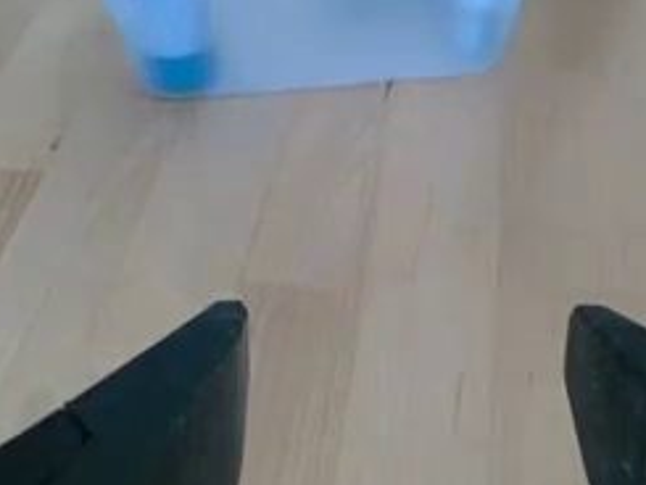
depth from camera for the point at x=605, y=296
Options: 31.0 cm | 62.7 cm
31.0 cm
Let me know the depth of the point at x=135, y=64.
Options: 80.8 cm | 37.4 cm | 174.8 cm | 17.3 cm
37.4 cm
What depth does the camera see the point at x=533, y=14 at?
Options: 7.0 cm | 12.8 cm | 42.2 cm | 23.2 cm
42.2 cm
